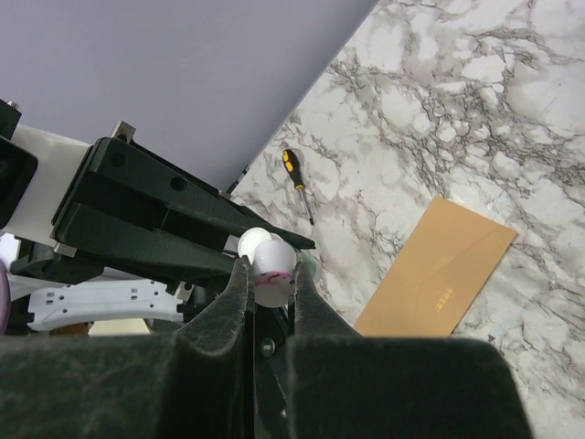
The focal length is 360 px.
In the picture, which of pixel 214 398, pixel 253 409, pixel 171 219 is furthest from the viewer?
pixel 171 219

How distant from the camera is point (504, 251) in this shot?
0.407 m

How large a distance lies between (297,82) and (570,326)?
0.597 meters

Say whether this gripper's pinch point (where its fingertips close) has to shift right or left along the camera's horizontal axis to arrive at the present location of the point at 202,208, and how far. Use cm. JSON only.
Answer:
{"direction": "left", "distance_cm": 4.4}

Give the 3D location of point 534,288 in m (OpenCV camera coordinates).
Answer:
(0.257, 0.071, 0.381)

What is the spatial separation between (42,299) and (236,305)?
1.598 feet

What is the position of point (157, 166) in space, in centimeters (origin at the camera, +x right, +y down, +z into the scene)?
(-7.4, -3.0, 19.2)

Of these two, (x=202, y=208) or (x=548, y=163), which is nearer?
(x=202, y=208)

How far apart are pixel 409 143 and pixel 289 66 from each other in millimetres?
306

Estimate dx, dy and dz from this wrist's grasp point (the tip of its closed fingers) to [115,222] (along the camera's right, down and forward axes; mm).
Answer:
(-87, -19, 34)

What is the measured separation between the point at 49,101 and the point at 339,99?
1.535 feet

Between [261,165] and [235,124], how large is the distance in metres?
0.096

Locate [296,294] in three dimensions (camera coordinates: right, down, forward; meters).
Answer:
(0.000, 0.021, 0.104)

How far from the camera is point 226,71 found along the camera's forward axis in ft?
2.109

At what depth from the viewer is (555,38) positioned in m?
0.432

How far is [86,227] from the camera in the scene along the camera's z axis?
17.8 cm

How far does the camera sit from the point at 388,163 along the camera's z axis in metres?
0.539

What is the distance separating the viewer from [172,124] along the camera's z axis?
26.05 inches

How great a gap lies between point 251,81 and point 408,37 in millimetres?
286

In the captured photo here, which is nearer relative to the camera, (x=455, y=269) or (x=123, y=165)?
(x=123, y=165)

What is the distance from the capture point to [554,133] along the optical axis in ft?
1.334

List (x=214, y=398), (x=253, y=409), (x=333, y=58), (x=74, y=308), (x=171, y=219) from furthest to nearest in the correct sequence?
(x=333, y=58), (x=74, y=308), (x=171, y=219), (x=253, y=409), (x=214, y=398)

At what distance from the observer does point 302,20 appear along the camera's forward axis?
2.113 feet

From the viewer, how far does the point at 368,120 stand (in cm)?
58.3

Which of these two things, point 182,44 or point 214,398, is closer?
point 214,398

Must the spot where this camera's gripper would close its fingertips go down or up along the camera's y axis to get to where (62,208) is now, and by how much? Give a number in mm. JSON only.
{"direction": "up", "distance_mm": 26}

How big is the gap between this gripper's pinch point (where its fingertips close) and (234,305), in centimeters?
5.3
